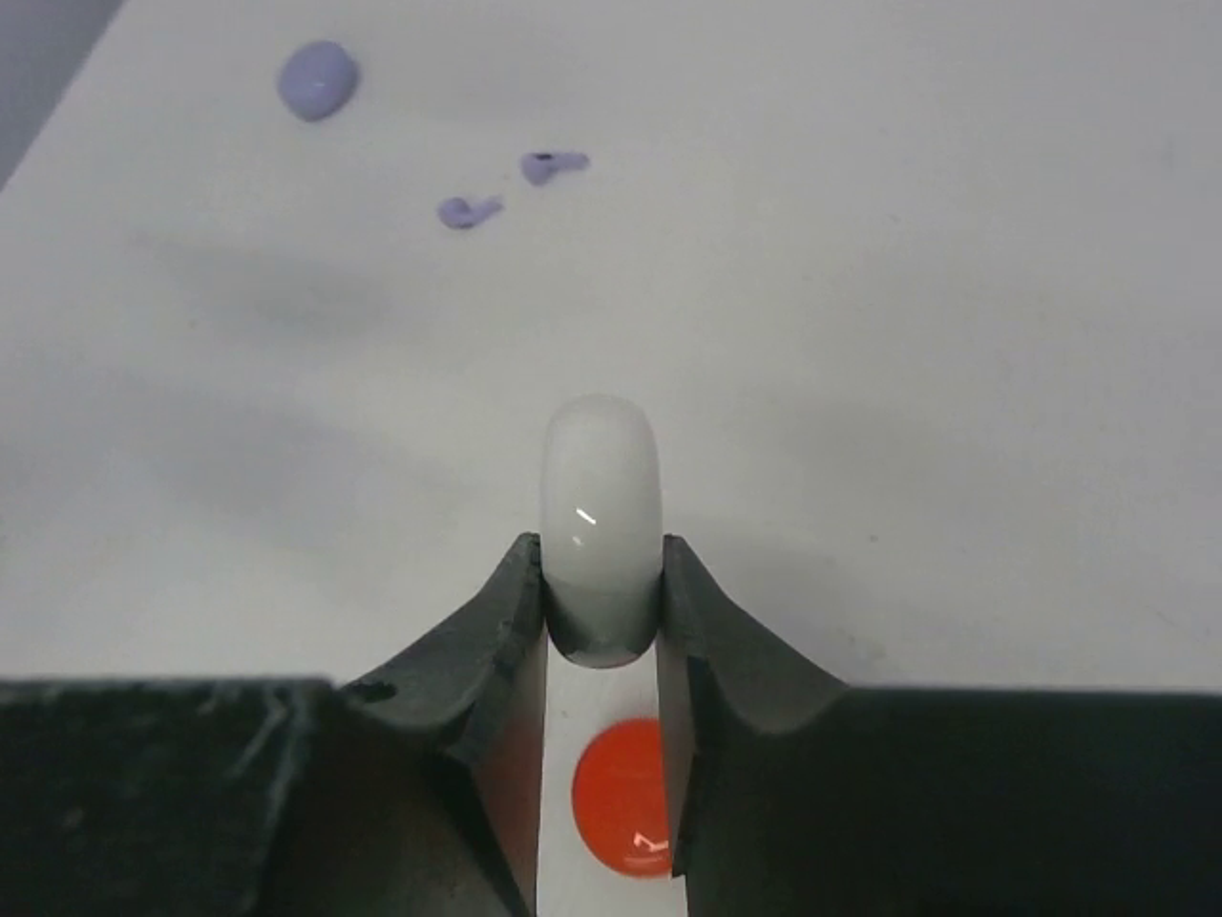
the white case @ (602, 488) physical width - 0.8 inches
the lavender case @ (316, 81) observed depth - 17.3 inches
measured distance the white case @ (602, 488) to the lavender case @ (316, 81) - 16.9 inches
the white case @ (602, 488) size along longest axis - 1.9 inches
